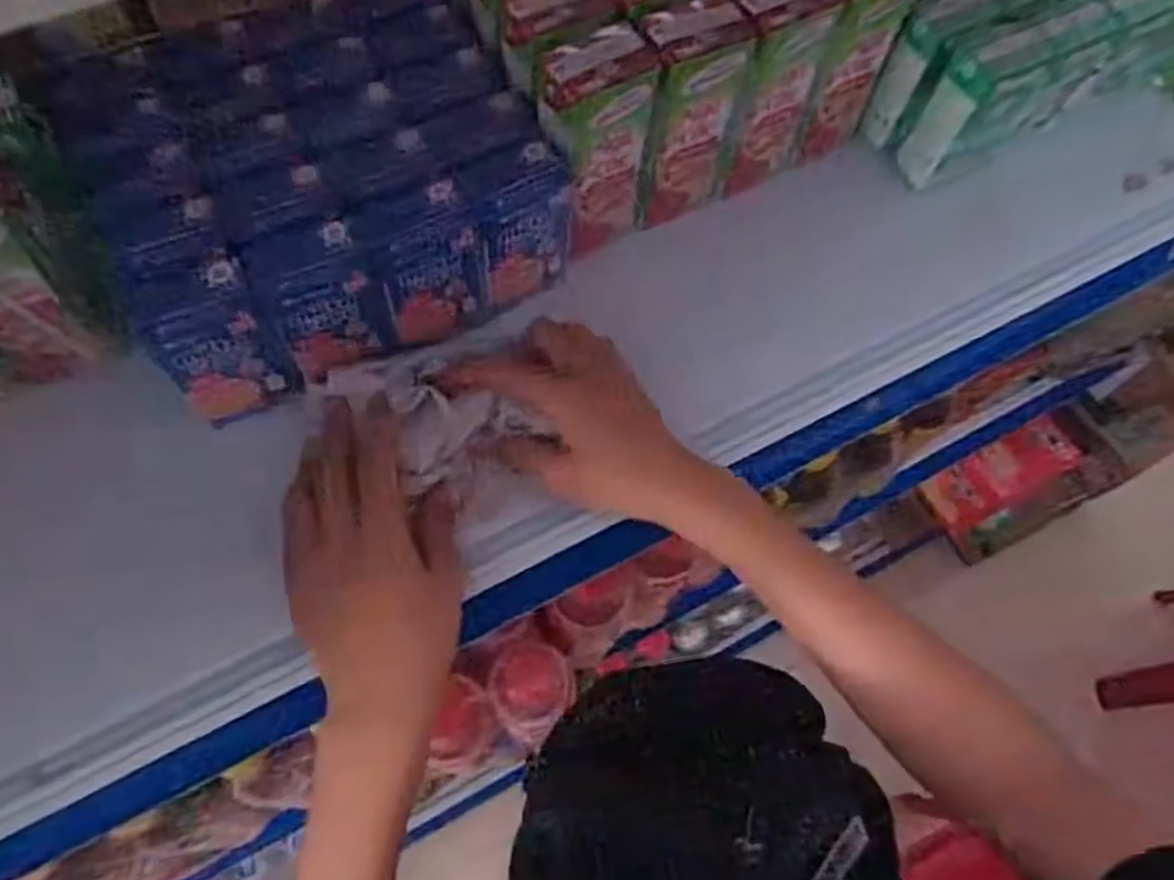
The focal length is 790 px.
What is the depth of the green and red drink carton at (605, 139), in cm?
41.3
